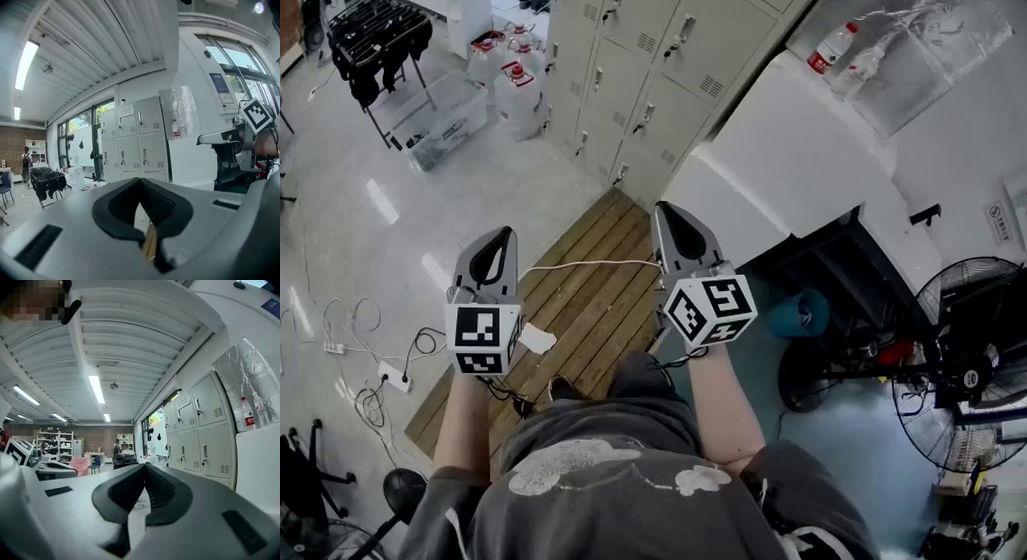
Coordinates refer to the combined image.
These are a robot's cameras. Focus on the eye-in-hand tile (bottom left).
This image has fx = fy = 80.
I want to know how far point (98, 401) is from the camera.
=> 238.9 cm
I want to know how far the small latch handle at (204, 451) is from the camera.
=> 58.3 cm
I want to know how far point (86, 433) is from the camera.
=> 475.5 cm
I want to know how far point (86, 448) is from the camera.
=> 454.7 cm
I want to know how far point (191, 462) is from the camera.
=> 71.6 cm
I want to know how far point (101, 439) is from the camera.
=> 488.9 cm
